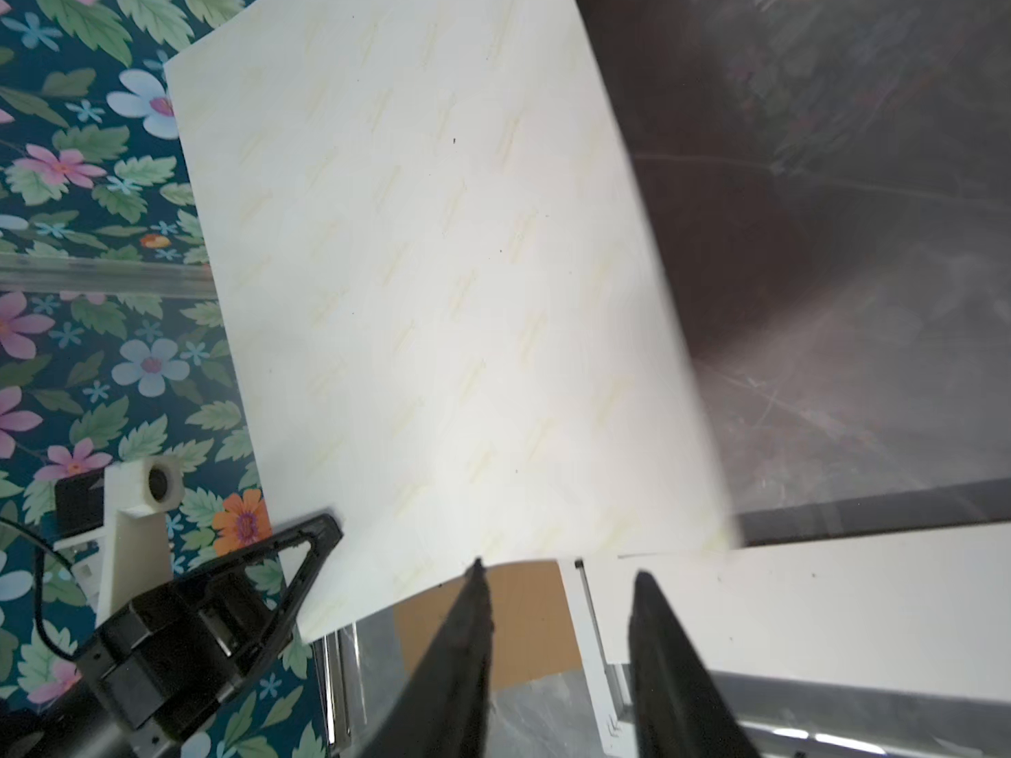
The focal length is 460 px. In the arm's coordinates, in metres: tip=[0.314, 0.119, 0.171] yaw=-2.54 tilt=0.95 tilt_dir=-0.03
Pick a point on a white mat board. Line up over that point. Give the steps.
White mat board: pixel (454, 336)
Spot straight below the gripper: (823, 467)
Error right in the picture ≈ -0.127 m
Error up in the picture ≈ 0.056 m
Picture right, in the arm's axes = (cos(yaw), sin(yaw)) = (cos(-2.54), sin(-2.54)) = (-0.824, -0.566)
Picture up, in the arm's axes = (-sin(yaw), cos(yaw)) = (0.566, -0.824)
Move = error right × picture right + error up × picture up = -0.127 × (-0.824, -0.566) + 0.056 × (0.566, -0.824) = (0.136, 0.026) m
New position = tip + move = (0.314, 0.119) + (0.136, 0.026) = (0.450, 0.145) m
Distance to move = √(0.136² + 0.026²) = 0.138 m
Lined up already (within 0.02 m)? 0.138 ≥ 0.02, so no
